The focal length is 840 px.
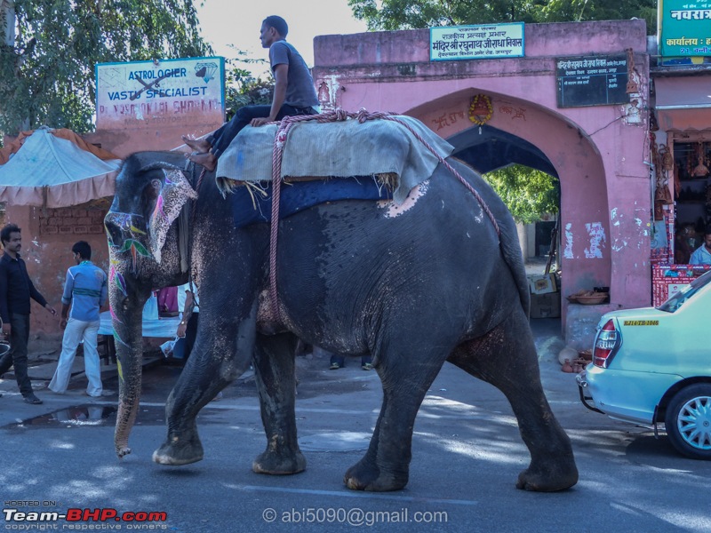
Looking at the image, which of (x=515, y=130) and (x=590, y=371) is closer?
(x=590, y=371)

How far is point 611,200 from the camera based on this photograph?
467 inches

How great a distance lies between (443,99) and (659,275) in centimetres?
398

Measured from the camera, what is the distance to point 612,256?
38.8 feet

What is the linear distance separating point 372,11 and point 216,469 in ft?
64.3

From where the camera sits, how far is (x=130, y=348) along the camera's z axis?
5.33 metres

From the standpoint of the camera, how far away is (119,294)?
5.30 m

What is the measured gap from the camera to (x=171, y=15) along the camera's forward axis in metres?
18.8

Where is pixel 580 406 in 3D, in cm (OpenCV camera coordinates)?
(239, 148, 892)

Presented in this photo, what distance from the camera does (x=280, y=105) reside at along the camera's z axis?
521cm

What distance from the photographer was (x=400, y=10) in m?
22.7

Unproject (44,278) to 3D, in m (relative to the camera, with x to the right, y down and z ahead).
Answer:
(-4.66, 0.18, 12.63)

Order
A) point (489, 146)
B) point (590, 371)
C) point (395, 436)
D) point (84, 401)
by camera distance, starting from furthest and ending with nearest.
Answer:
point (489, 146) > point (84, 401) > point (590, 371) > point (395, 436)

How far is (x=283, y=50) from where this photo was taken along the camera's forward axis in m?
5.28

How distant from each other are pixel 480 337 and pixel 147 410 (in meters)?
4.68

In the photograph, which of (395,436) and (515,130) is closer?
(395,436)

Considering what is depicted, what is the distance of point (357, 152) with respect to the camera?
186 inches

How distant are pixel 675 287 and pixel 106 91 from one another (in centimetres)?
863

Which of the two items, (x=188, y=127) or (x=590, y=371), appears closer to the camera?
(x=590, y=371)

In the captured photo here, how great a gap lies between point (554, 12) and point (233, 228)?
1614 cm

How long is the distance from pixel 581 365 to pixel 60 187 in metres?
7.16

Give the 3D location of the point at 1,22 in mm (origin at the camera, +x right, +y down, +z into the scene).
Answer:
(-6548, -4511, 15578)

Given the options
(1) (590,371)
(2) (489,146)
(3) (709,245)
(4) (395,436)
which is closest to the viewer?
(4) (395,436)
